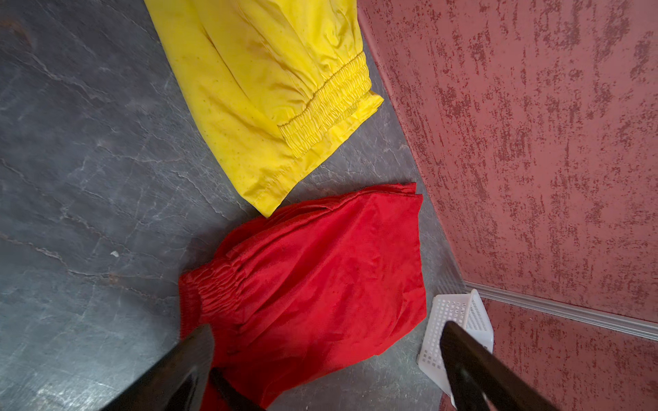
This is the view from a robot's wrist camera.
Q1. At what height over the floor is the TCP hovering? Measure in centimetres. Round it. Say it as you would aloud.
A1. twenty centimetres

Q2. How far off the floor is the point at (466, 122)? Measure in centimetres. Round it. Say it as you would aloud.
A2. thirteen centimetres

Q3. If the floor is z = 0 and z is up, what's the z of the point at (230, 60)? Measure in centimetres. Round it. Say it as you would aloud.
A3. four centimetres

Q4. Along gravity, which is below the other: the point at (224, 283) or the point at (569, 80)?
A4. the point at (224, 283)

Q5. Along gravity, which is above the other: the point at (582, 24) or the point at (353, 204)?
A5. the point at (582, 24)

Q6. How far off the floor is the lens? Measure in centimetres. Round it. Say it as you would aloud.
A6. twenty-seven centimetres

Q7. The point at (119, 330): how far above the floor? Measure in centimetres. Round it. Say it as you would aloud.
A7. zero centimetres

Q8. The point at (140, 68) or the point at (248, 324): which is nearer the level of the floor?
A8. the point at (140, 68)

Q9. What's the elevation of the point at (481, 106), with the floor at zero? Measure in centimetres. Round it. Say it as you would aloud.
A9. sixteen centimetres

